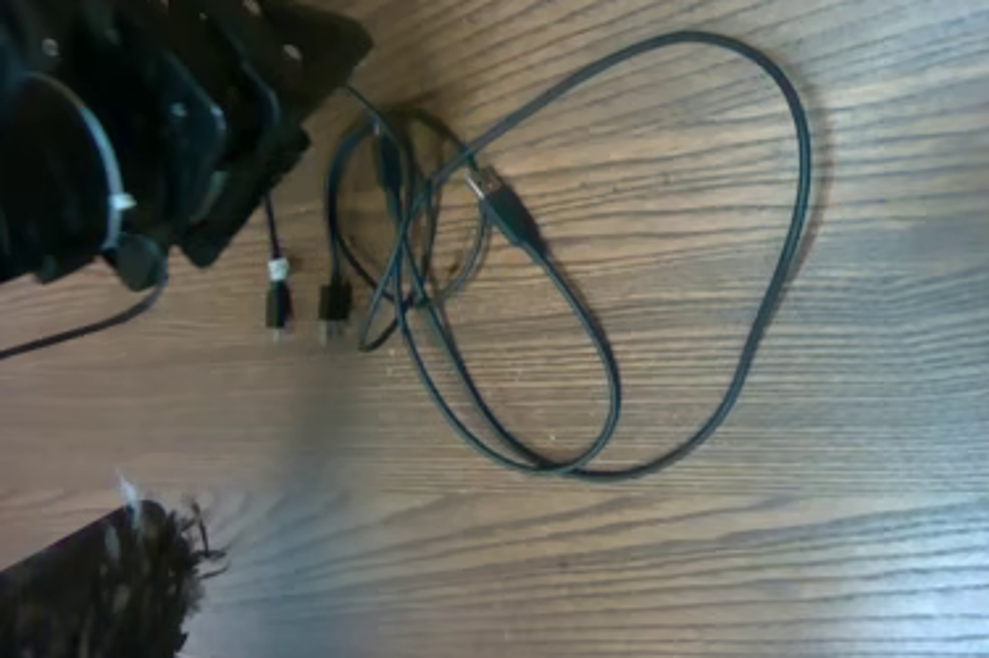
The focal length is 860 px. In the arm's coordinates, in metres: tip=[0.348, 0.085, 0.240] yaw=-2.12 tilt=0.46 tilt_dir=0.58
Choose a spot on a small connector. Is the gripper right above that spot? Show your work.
Small connector: at (335, 293)
Where the gripper would land: (901, 192)
Offset right in the image ~ -0.277 m
Offset up in the image ~ -0.076 m
Image right, in the arm's axes = (cos(yaw), sin(yaw)) = (cos(-2.12), sin(-2.12)) = (-0.522, -0.853)
Image up, in the arm's axes = (-sin(yaw), cos(yaw)) = (0.853, -0.522)
Move = offset right * image right + offset up * image up = -0.277 * (-0.522, -0.853) + (-0.076) * (0.853, -0.522) = (0.080, 0.276) m
New position = tip + move = (0.348, 0.085) + (0.080, 0.276) = (0.428, 0.361) m
Distance to move = sqrt(0.080**2 + 0.276**2) = 0.287 m
Lined up (within 0.02 m)? 0.287 >= 0.02, so no
